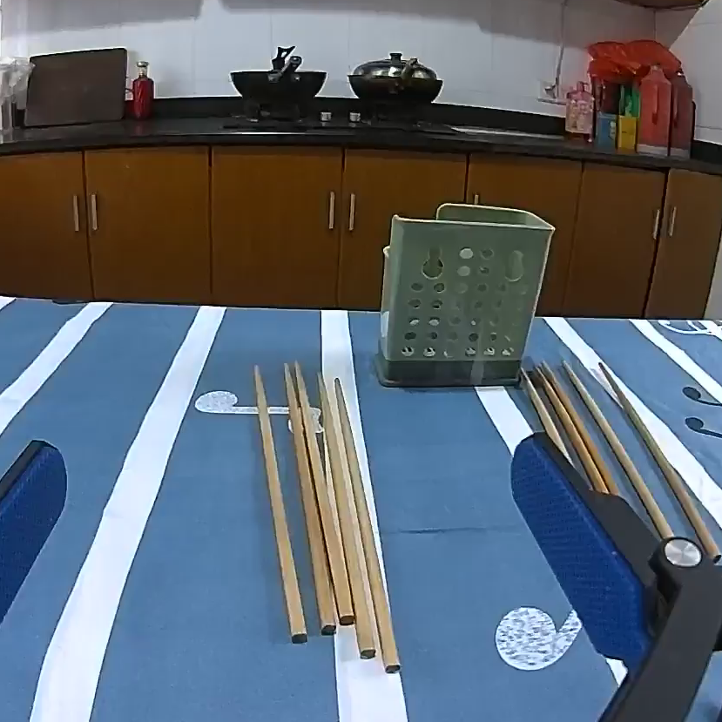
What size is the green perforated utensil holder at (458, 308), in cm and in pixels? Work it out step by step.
True span ≈ 15.8 cm
Opposite edges: (455, 386), (473, 204)
Apparent span = √((473 - 455)² + (386 - 204)²) = 183 px
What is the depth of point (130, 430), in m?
0.365
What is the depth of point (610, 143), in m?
1.862
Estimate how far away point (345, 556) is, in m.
0.262
